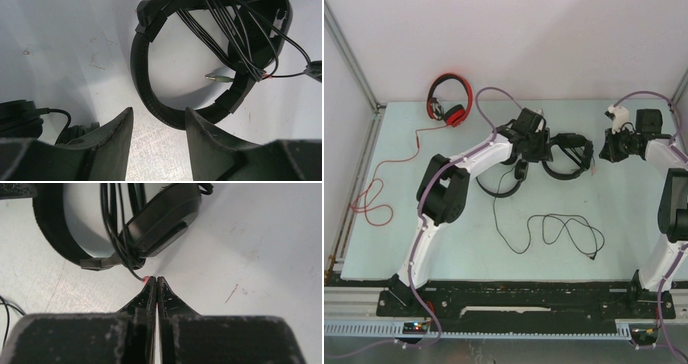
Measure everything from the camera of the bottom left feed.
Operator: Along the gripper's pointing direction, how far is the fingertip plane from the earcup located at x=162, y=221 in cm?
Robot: 4.1
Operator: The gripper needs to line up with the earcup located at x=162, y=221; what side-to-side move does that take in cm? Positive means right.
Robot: +0.5
